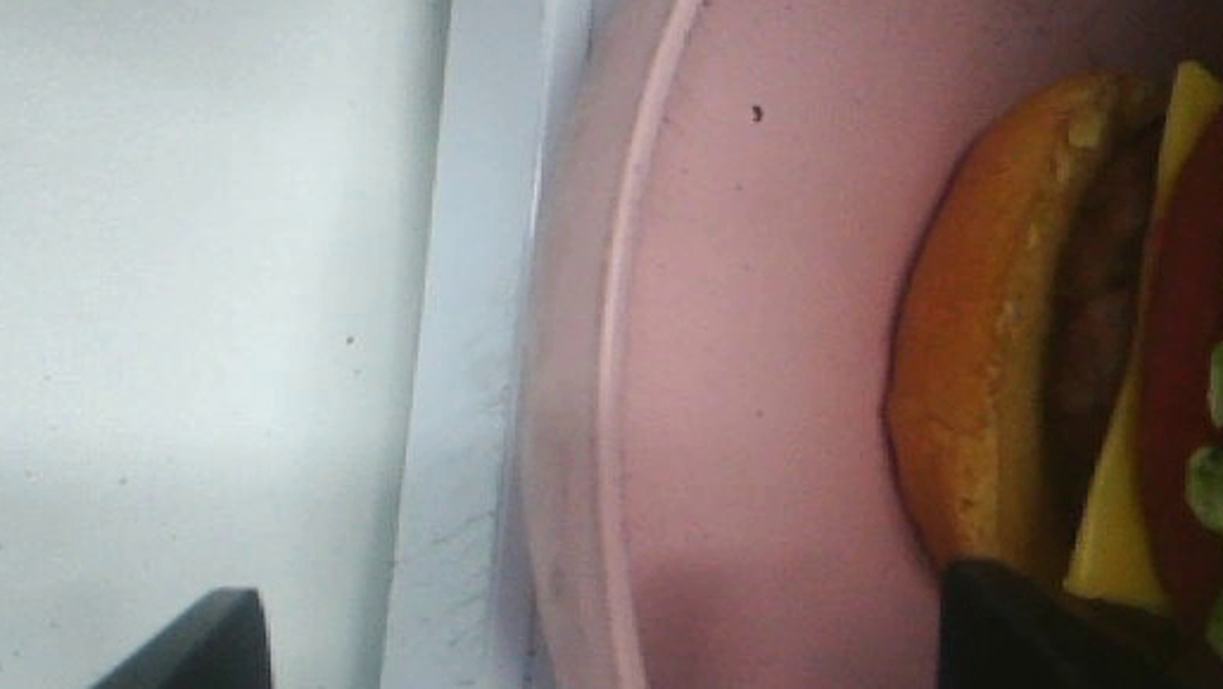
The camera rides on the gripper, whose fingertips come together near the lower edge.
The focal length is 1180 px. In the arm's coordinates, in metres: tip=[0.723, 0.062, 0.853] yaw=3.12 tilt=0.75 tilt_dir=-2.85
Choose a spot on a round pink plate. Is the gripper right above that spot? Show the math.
Round pink plate: at (758, 298)
Where the gripper would land: (203, 475)
Gap right in the picture ≈ 0.075 m
Gap up in the picture ≈ 0.027 m
Picture right, in the arm's axes = (cos(yaw), sin(yaw)) = (cos(3.12), sin(3.12)) = (-1.000, 0.022)
Picture up, in the arm's axes = (-sin(yaw), cos(yaw)) = (-0.022, -1.000)
Move = gap right · picture right + gap up · picture up = 0.075 · (-1.000, 0.022) + 0.027 · (-0.022, -1.000) = (-0.076, -0.025) m
Goal = tip + move = (0.723, 0.062) + (-0.076, -0.025) = (0.647, 0.037) m
Length of the move = √((-0.076)² + (-0.025)²) = 0.080 m
Lined up (within 0.02 m)? 0.080 ≥ 0.02, so no
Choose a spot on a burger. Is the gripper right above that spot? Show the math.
Burger: at (1164, 367)
Where the gripper would land: (203, 475)
Gap right in the picture ≈ 0.118 m
Gap up in the picture ≈ 0.018 m
Picture right, in the arm's axes = (cos(yaw), sin(yaw)) = (cos(3.12), sin(3.12)) = (-1.000, 0.022)
Picture up, in the arm's axes = (-sin(yaw), cos(yaw)) = (-0.022, -1.000)
Move = gap right · picture right + gap up · picture up = 0.118 · (-1.000, 0.022) + 0.018 · (-0.022, -1.000) = (-0.118, -0.015) m
Goal = tip + move = (0.723, 0.062) + (-0.118, -0.015) = (0.605, 0.047) m
Length of the move = √((-0.118)² + (-0.015)²) = 0.119 m
Lined up (within 0.02 m)? 0.119 ≥ 0.02, so no
